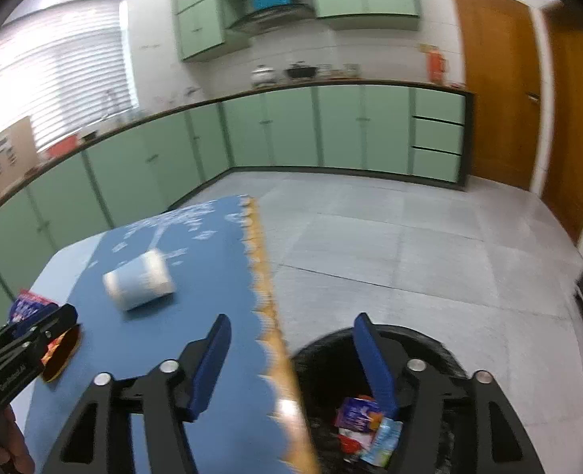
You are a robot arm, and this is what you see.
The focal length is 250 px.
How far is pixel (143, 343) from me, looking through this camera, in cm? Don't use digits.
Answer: twenty centimetres
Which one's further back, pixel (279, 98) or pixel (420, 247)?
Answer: pixel (279, 98)
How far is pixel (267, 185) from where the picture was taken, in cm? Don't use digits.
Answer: one hundred ninety-two centimetres
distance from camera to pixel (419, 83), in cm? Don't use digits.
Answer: one hundred twenty-seven centimetres
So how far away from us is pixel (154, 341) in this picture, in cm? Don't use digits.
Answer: twenty centimetres
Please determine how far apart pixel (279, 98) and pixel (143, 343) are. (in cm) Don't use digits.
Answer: two hundred one centimetres
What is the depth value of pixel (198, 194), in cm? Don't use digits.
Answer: one hundred ninety-nine centimetres
